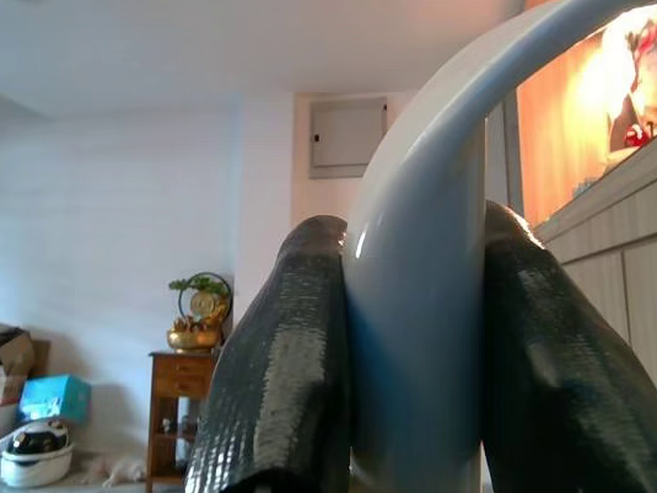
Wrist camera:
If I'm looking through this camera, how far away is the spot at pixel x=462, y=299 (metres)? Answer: 0.067
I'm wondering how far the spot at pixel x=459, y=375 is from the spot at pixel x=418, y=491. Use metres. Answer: 0.019
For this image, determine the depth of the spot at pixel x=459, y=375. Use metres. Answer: 0.069
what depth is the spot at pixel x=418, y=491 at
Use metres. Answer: 0.075
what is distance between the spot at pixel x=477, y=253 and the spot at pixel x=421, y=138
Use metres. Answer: 0.017
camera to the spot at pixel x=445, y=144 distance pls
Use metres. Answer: 0.064
